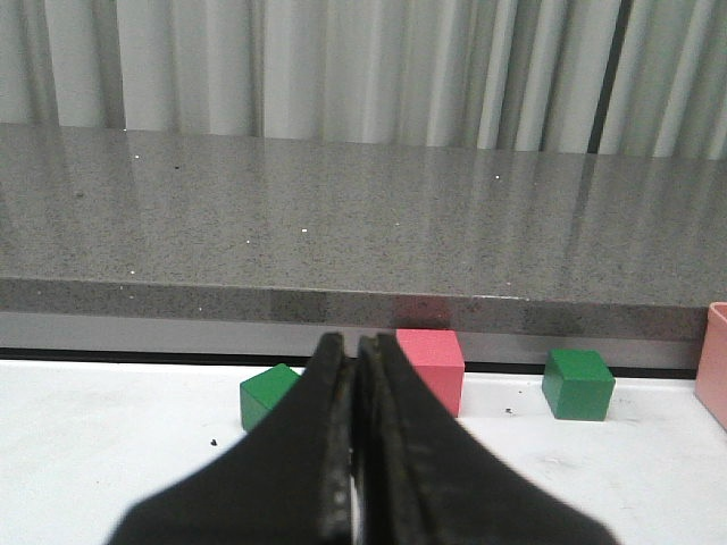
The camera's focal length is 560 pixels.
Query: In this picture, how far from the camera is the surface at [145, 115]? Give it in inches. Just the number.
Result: 43.2
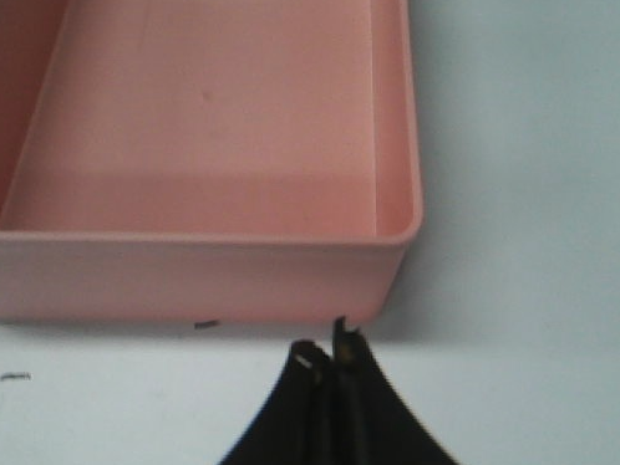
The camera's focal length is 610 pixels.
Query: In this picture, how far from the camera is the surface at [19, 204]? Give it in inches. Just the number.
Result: 14.3
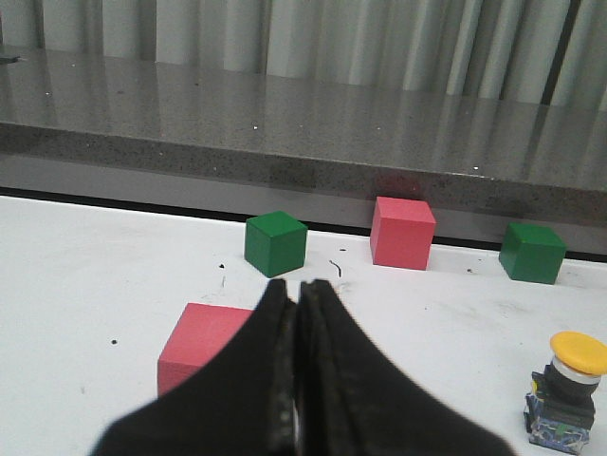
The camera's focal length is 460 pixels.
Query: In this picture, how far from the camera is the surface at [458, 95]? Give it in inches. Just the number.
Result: 43.2
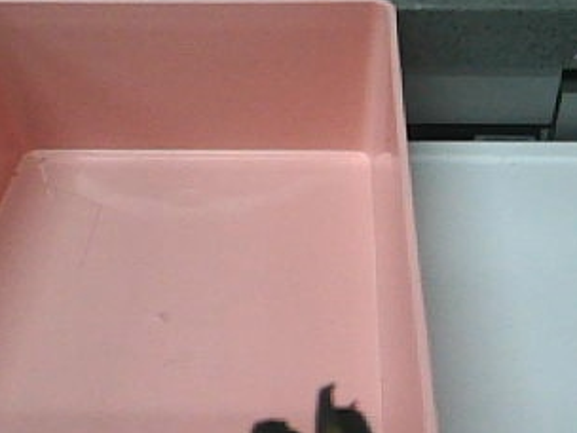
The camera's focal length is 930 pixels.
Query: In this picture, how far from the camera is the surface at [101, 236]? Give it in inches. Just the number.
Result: 20.6
